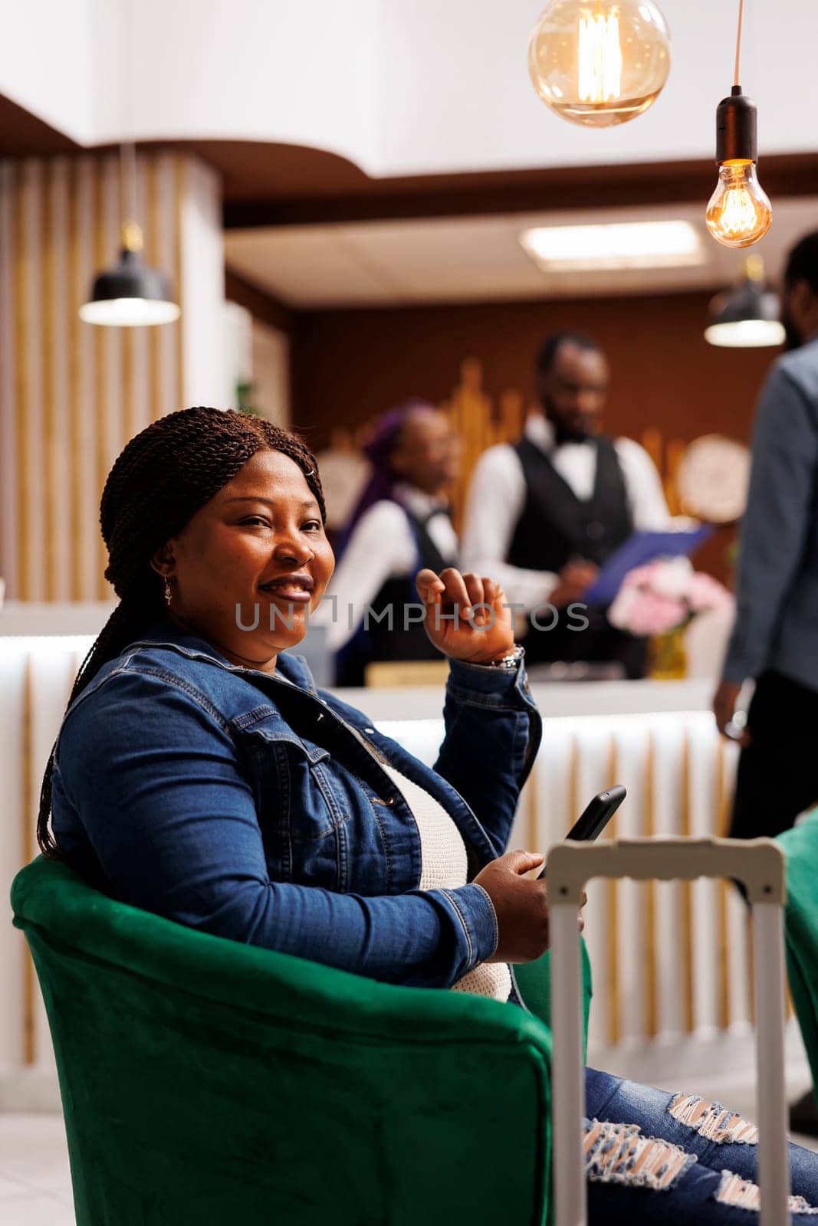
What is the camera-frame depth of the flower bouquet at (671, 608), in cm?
312.6
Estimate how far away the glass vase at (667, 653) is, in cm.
321.5
